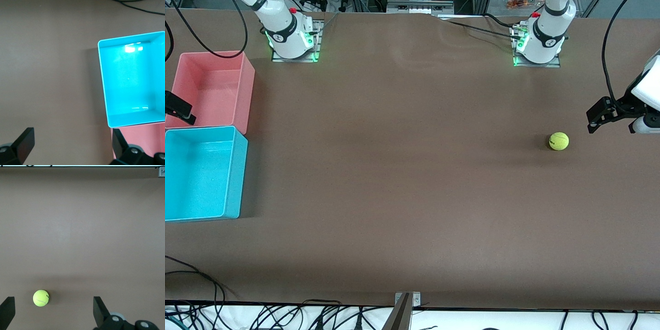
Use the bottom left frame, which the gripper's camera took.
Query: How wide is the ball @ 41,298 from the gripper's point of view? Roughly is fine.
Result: 66 mm
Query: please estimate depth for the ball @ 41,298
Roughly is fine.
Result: 525 mm
